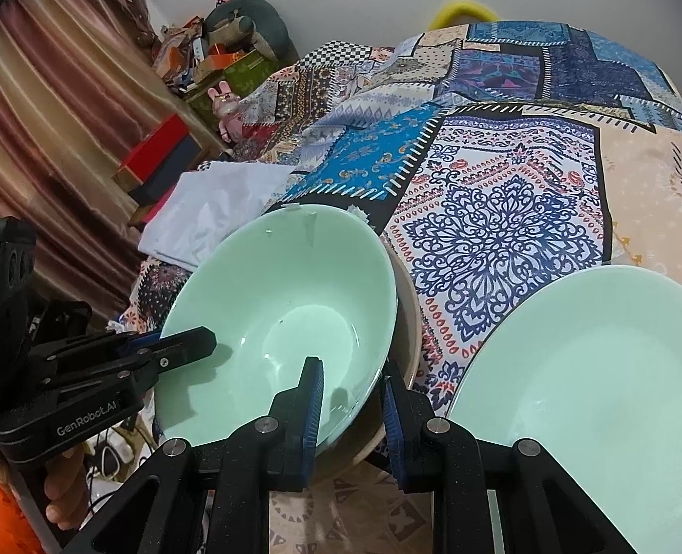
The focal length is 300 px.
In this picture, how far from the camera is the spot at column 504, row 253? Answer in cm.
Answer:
Roughly 17.3 centimetres.
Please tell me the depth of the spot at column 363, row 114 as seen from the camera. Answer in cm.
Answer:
I'd estimate 48.3 centimetres.
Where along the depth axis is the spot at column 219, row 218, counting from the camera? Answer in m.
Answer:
Close to 0.620 metres.
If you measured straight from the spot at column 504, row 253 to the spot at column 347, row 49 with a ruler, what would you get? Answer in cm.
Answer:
Estimated: 88.5 centimetres.
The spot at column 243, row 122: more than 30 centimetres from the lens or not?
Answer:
yes
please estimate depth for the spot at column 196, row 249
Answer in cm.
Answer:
It's 61.5 centimetres away.
